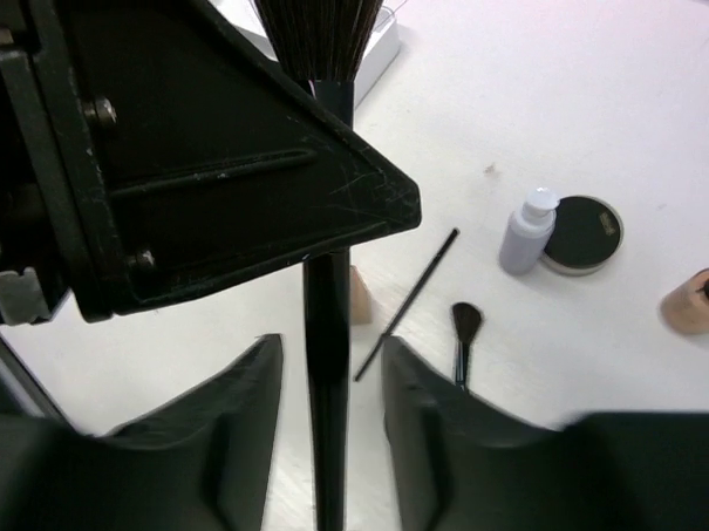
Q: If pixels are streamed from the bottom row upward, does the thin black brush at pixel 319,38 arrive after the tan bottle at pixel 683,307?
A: yes
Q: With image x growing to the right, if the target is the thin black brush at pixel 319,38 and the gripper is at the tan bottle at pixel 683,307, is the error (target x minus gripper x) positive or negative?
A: negative
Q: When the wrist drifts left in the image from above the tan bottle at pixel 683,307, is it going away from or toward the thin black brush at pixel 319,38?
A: toward
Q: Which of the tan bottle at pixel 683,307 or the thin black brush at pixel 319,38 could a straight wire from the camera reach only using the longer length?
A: the tan bottle
